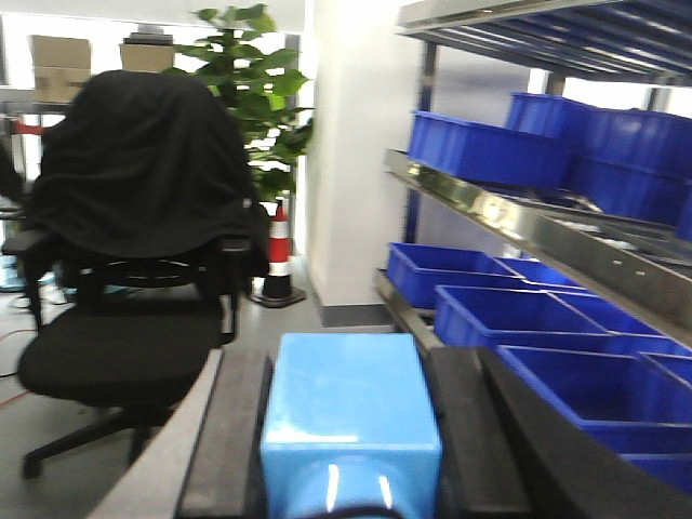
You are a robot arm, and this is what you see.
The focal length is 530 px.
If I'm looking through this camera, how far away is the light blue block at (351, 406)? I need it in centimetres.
Roughly 9 cm
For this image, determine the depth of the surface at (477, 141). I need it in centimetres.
Roughly 159 cm
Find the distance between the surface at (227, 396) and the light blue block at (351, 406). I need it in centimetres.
Roughly 2 cm
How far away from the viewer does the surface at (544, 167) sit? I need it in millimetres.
Roughly 1655 mm
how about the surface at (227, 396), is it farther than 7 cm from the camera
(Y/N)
Y
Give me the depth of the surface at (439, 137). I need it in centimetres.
Roughly 172 cm
